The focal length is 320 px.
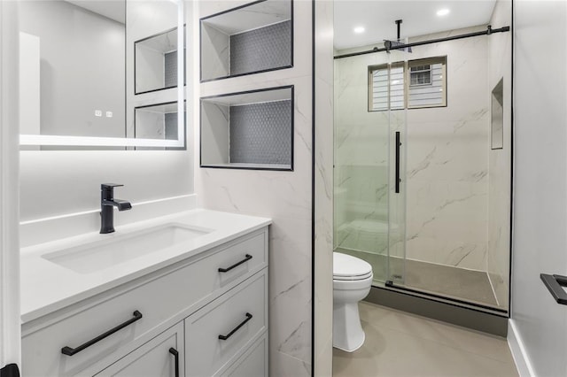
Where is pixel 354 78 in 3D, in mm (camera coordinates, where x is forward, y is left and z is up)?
(2973, -670, 1036)

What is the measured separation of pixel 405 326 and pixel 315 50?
1.97m

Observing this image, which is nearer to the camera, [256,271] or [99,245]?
[99,245]

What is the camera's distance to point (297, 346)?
1532 millimetres

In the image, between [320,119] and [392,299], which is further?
[392,299]

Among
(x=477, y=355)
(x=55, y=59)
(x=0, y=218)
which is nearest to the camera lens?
(x=0, y=218)

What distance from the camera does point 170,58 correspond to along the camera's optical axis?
1712 millimetres

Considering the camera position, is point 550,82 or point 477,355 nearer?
point 550,82

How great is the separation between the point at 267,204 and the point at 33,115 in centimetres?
100

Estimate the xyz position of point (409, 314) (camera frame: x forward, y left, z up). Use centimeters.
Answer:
(243, -97, -97)

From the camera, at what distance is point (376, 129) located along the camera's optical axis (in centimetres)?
280

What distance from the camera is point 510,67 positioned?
204 centimetres

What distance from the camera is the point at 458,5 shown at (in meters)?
2.63

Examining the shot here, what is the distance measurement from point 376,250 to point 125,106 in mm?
2268

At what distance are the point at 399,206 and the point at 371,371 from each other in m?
1.39

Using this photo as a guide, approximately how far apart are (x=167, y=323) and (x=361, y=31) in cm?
314

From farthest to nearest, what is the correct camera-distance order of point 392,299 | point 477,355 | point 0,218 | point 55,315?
point 392,299 > point 477,355 > point 55,315 > point 0,218

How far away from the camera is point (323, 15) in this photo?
152 centimetres

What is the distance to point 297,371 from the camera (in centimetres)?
154

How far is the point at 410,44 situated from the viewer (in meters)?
2.51

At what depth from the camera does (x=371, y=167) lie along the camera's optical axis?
2.88 m

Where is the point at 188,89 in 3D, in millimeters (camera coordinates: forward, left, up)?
(1786, 538, 558)

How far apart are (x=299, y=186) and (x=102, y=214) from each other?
856 mm
